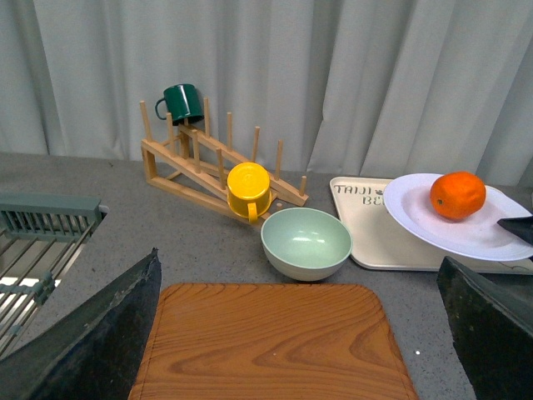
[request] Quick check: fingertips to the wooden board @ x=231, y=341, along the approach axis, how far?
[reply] The wooden board @ x=231, y=341: 0.182 m.
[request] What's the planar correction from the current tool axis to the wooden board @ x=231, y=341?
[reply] Move 0.051 m left and 0.271 m down.
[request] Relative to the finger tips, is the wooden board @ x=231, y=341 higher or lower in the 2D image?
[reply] The wooden board @ x=231, y=341 is lower in the 2D image.
